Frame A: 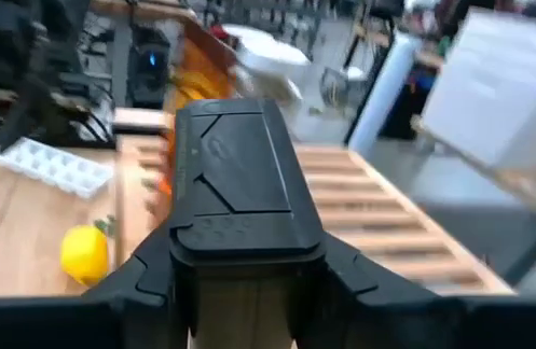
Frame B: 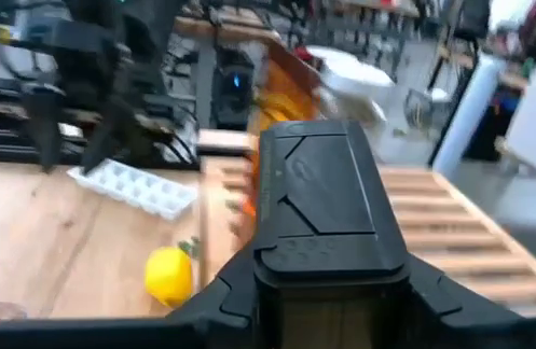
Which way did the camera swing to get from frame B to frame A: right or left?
right

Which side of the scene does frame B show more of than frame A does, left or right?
left

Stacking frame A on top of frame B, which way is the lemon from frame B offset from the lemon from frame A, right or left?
right

